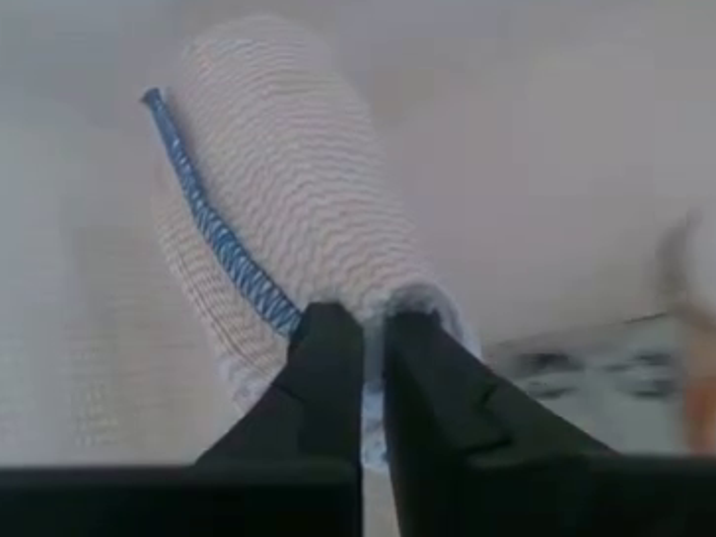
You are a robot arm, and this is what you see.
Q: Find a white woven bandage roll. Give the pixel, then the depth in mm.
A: 277,204, 117 mm
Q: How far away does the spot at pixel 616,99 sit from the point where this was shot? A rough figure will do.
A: 299 mm
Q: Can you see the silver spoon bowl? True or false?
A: false
